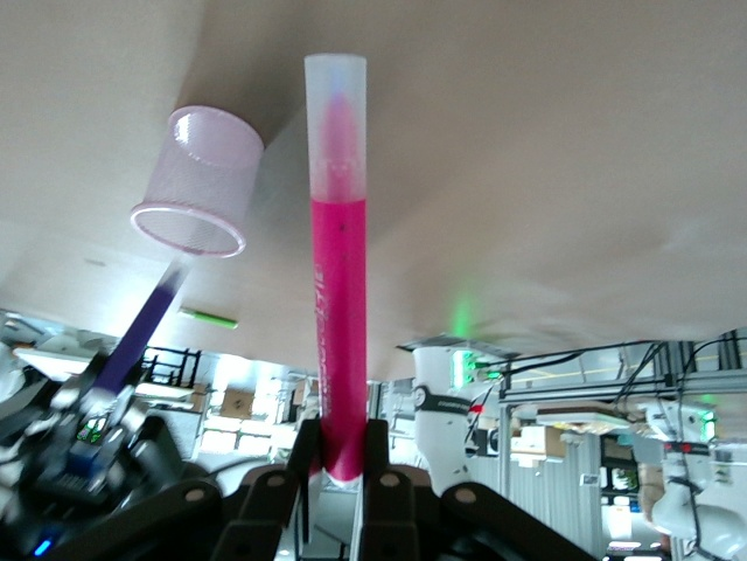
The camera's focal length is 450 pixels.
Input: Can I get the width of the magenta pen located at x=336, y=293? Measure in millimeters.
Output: approximately 15 millimeters
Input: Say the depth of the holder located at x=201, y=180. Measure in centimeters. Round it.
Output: approximately 35 centimeters
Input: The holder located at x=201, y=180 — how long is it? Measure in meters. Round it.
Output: approximately 0.13 meters
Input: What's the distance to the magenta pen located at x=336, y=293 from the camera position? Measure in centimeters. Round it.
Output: approximately 13 centimeters
